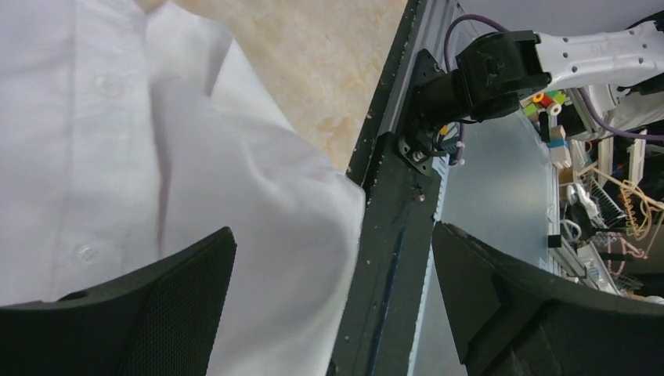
When the spot at pixel x=52, y=204 and the black rail at x=392, y=258 are compared by camera distance, the farther is the black rail at x=392, y=258.
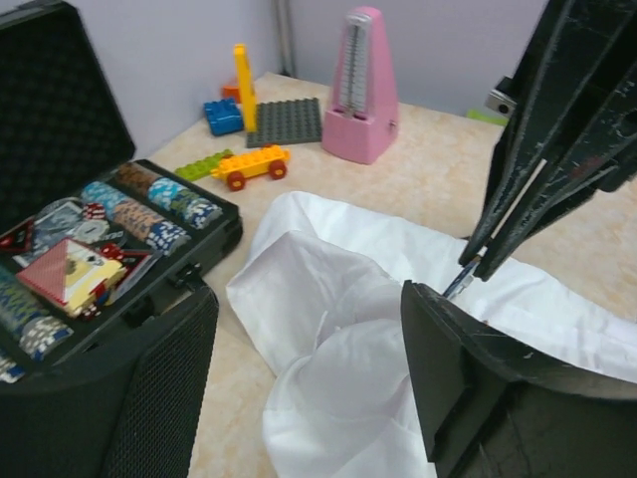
When the spot at pixel x=264, y=61 and the spot at pixel x=200, y=217 are compared by camera distance, the farther is the spot at pixel x=264, y=61.
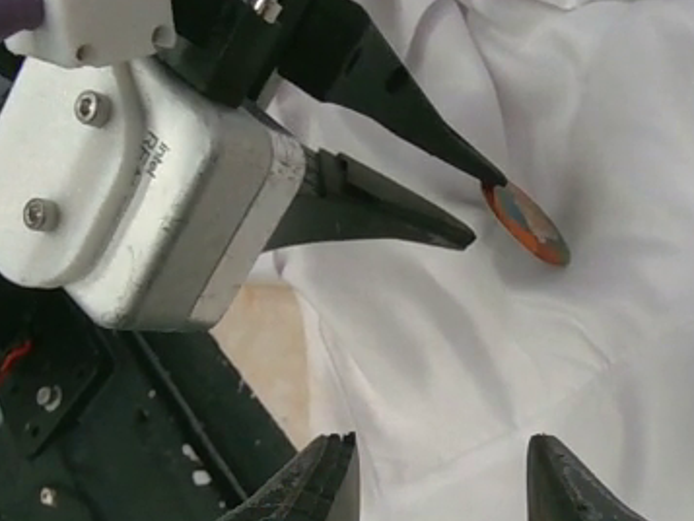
When the brooch at x=527, y=224 and the spot at pixel x=280, y=55 are compared by camera distance, the farther is the brooch at x=527, y=224.
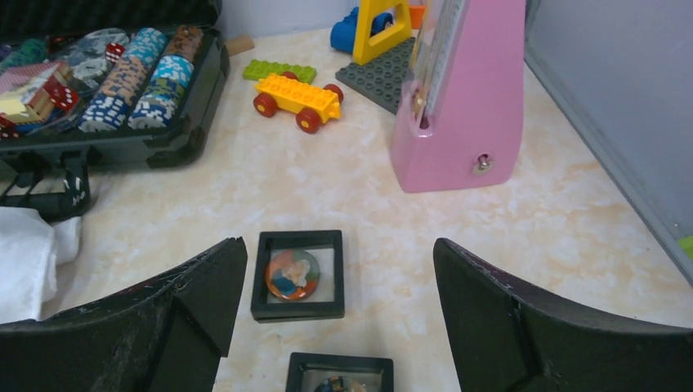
When the spot at pixel x=100, y=29 and the brooch at x=292, y=274 are compared by camera distance, the farther is the spot at pixel x=100, y=29.
